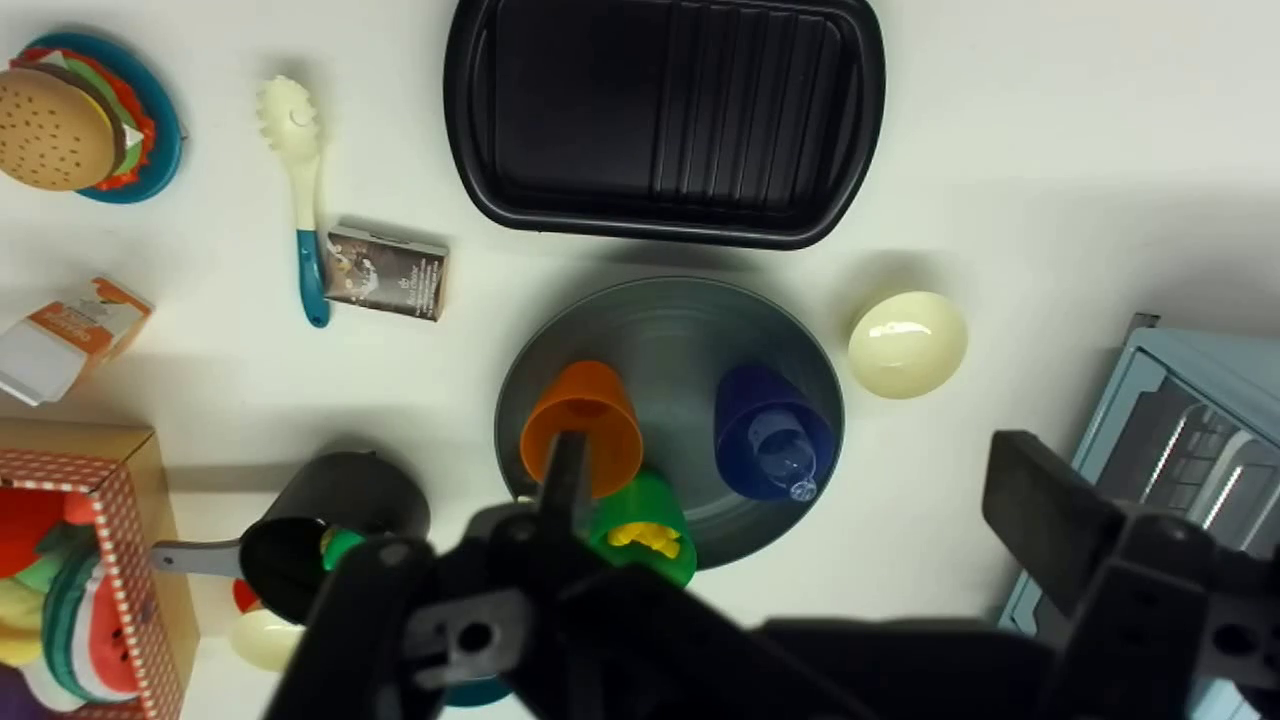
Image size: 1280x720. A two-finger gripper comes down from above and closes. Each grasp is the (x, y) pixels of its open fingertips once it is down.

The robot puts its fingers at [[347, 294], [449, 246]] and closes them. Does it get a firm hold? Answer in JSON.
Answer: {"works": false, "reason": "finger_hits_object"}

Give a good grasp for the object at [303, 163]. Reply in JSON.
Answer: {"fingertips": [[362, 211], [374, 314]]}

